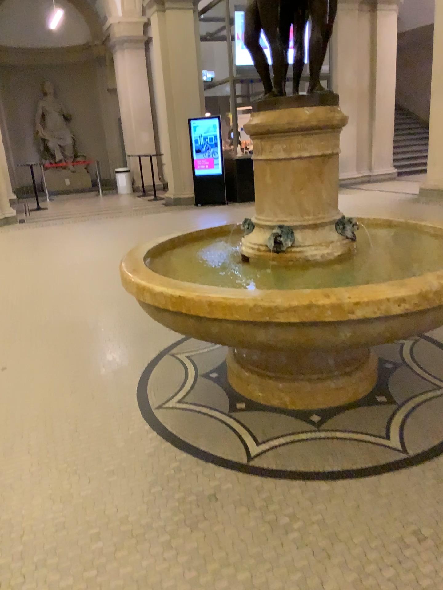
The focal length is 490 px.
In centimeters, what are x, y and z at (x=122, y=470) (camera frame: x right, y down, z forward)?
(-44, 81, 219)

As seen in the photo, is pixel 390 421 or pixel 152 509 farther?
pixel 390 421

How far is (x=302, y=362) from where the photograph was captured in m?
2.64

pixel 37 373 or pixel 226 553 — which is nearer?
pixel 226 553

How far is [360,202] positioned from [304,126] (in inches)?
72.4

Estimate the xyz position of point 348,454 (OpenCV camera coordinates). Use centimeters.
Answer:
(57, 74, 219)

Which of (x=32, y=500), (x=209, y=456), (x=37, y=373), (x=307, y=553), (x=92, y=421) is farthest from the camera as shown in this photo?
(x=37, y=373)

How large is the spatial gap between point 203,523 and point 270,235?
55.4 inches

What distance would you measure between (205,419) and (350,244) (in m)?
1.19

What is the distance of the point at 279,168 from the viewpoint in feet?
7.97

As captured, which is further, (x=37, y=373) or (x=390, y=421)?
(x=37, y=373)

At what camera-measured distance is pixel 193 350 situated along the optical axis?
126 inches

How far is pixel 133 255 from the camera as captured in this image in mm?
2678

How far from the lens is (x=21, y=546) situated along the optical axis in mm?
1807

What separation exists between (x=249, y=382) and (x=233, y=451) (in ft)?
1.61

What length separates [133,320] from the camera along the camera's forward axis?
3986 mm

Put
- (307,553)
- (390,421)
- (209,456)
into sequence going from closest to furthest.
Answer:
(307,553), (209,456), (390,421)

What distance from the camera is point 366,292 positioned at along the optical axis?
6.00 feet

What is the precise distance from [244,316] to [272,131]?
1001 millimetres

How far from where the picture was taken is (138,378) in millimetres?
2742

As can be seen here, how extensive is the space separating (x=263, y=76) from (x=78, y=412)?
2042mm

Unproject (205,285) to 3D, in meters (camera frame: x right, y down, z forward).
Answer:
(-0.07, -0.01, 2.10)

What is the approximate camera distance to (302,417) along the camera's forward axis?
2488 millimetres
